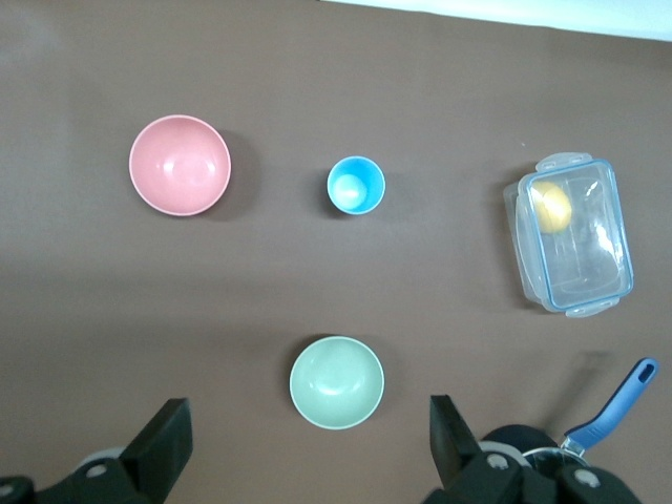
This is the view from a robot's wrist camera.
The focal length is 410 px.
So how far away from us is the spot at pixel <271, 452> in this picture in centimetres? No need to be exact. Return JSON.

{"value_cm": 63}

How much is the distance from the spot at pixel <501, 395> to the look-alike green bowl at <336, 383> in centimetres? No need to be exact. Return JSON.

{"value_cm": 27}

please estimate depth for the spot at pixel <504, 130>
Use centimetres. No need to be exact. Return JSON.

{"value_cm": 63}

